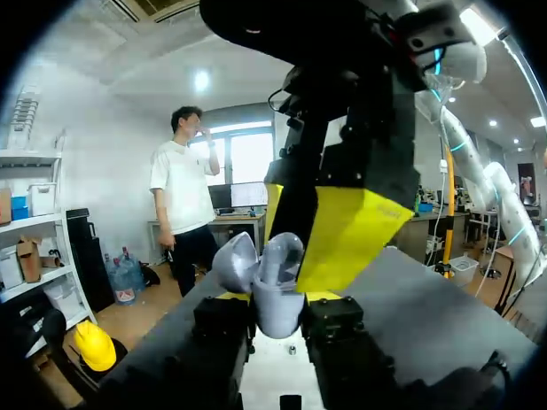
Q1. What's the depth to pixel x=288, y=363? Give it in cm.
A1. I'd estimate 18.3 centimeters.

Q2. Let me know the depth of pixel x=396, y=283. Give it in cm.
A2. Roughly 35.7 centimeters.

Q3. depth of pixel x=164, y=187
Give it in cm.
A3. Pixel x=164, y=187 sits about 93.0 centimeters away.

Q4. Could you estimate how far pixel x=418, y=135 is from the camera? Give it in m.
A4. Depth: 2.324 meters.

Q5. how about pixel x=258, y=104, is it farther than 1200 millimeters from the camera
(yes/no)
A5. yes

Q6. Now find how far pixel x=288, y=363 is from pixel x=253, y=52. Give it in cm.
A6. Around 251.0 centimeters.

